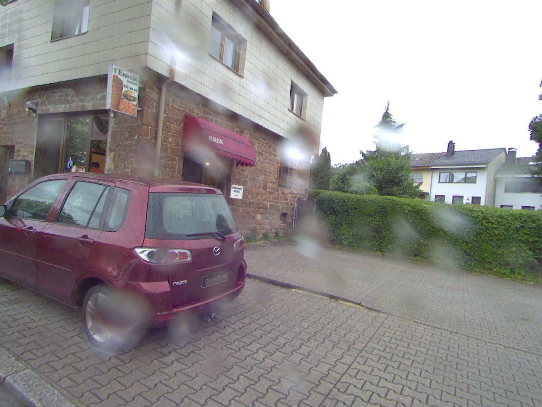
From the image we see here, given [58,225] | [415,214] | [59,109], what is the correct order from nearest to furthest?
[58,225], [59,109], [415,214]

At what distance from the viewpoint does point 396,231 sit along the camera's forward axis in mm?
11898

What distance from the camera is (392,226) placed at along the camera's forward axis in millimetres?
11936

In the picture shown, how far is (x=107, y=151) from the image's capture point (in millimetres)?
9808

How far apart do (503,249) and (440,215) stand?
6.75 ft

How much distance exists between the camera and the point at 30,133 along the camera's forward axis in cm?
995

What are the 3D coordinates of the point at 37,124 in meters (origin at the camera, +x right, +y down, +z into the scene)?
(-6.70, -2.17, 9.80)

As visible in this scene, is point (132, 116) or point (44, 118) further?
point (44, 118)

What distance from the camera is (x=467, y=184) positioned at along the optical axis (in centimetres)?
3730

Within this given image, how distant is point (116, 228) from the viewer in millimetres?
2997

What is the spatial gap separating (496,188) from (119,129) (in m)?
42.3

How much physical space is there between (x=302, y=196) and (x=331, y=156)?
1023 inches

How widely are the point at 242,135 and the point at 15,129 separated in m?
6.85

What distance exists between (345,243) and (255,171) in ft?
14.4

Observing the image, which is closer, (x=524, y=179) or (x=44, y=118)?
(x=44, y=118)

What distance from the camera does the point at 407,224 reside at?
38.7 feet

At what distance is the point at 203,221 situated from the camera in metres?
3.66

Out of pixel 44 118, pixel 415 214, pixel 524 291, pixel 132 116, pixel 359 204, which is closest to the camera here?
pixel 132 116

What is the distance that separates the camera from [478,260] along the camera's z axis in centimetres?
1063

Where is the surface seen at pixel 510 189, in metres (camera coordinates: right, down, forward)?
(27.09, -1.49, 37.21)

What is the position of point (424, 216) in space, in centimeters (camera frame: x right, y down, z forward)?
(534, 43, 1145)

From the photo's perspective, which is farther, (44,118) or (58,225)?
(44,118)

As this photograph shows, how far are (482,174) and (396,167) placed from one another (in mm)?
24834
